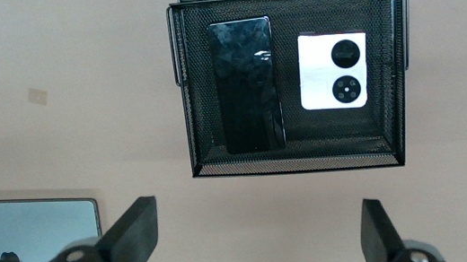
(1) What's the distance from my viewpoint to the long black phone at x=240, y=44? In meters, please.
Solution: Approximately 0.388 m
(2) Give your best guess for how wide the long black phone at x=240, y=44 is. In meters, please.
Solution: Approximately 0.067 m
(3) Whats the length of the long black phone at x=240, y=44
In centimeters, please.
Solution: Approximately 15.6 cm
